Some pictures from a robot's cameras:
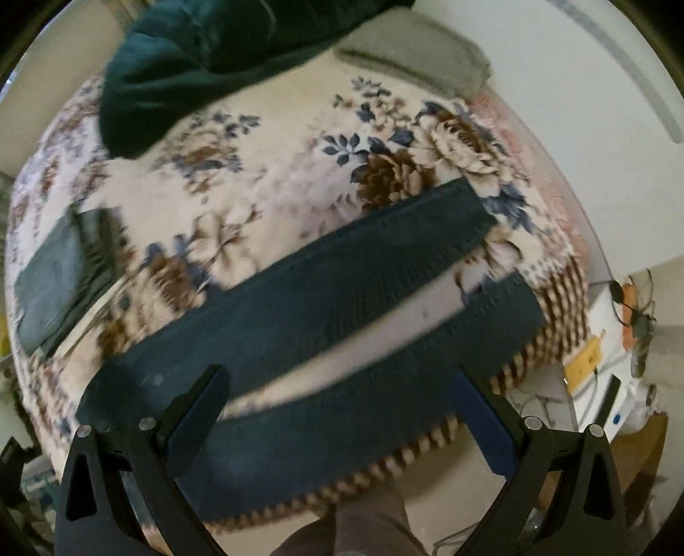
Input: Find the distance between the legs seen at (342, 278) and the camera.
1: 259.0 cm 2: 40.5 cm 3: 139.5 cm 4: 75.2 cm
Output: 2
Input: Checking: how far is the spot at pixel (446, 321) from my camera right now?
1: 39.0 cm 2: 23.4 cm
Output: 1
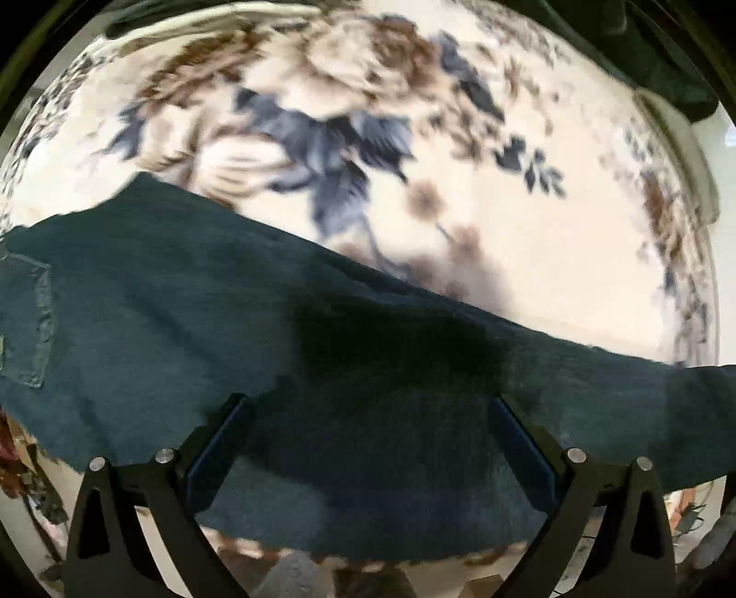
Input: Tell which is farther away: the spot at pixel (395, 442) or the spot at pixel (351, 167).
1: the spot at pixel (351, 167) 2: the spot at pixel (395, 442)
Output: 1
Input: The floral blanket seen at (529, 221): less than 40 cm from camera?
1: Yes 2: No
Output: 1
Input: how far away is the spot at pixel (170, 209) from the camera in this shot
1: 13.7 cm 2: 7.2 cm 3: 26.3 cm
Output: 1
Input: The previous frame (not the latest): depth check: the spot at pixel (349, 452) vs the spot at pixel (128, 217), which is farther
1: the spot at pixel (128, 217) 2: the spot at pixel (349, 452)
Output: 1
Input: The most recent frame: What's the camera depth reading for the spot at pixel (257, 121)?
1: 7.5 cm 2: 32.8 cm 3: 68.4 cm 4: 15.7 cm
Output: 4
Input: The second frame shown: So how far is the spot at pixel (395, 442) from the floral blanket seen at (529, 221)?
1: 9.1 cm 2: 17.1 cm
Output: 2
